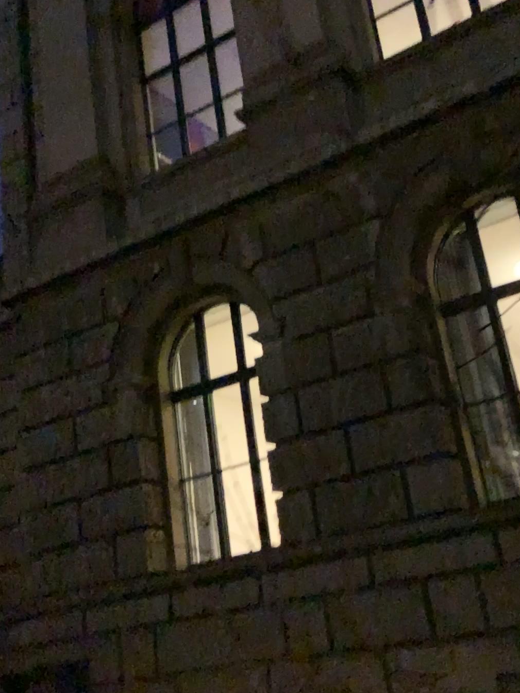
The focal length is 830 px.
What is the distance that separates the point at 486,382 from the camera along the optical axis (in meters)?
0.91

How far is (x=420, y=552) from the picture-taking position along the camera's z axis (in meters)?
1.16

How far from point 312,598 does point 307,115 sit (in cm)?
64

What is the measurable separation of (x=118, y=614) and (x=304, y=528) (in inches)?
12.2

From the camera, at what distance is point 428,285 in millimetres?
882

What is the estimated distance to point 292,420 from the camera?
1.14 m

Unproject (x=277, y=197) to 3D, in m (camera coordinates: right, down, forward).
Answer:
(0.02, -0.17, 0.91)

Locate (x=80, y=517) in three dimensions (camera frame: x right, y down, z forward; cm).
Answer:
(-22, 21, 106)

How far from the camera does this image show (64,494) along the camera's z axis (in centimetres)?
107

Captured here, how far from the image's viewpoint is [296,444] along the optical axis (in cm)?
115

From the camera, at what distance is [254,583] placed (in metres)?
1.26

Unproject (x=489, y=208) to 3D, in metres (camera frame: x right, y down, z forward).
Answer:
(0.23, -0.14, 0.80)

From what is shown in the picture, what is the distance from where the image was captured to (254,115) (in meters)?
0.85

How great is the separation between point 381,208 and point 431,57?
16 centimetres

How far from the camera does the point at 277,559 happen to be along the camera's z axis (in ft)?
3.98

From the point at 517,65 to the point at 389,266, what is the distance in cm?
25
